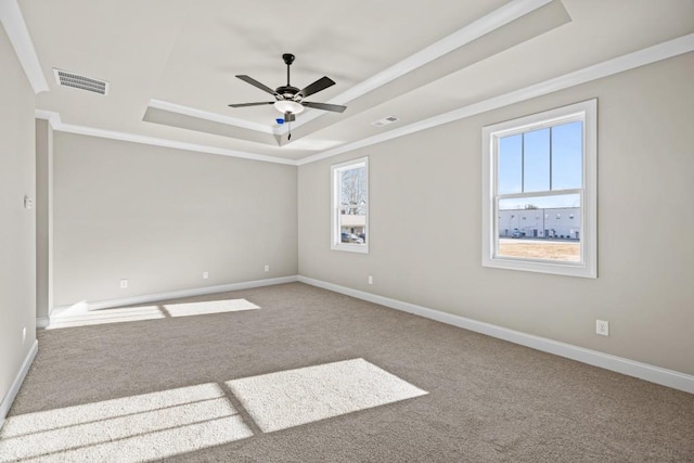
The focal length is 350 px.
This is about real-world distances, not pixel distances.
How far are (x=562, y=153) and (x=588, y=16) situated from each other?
1.36 meters

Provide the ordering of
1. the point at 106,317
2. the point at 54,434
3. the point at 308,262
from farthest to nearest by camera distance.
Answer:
1. the point at 308,262
2. the point at 106,317
3. the point at 54,434

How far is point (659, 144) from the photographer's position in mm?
2711

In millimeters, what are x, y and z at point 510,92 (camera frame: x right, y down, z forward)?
(1681, -1430, 3566)

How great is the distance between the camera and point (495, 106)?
376 centimetres

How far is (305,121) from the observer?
17.2 ft

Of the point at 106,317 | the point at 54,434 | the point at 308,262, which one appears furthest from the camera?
the point at 308,262

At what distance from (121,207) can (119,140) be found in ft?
3.24

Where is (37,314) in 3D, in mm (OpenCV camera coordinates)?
(-3692, 996, 4129)

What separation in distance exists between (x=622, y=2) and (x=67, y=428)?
4.30 metres

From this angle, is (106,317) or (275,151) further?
(275,151)

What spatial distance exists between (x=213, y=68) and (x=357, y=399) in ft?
11.4

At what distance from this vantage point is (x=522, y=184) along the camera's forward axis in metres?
3.67

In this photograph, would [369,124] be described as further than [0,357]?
Yes

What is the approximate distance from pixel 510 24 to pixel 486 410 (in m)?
2.85

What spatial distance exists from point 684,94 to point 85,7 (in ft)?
13.9

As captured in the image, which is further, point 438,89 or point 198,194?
point 198,194

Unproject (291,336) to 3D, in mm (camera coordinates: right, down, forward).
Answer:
(-620, 1168, 3844)

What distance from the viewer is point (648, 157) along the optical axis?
276 centimetres

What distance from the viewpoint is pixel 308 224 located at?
6.96 metres

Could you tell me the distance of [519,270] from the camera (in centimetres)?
362

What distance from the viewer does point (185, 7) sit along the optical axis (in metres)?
2.24

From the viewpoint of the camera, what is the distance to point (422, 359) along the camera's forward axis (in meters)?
3.21
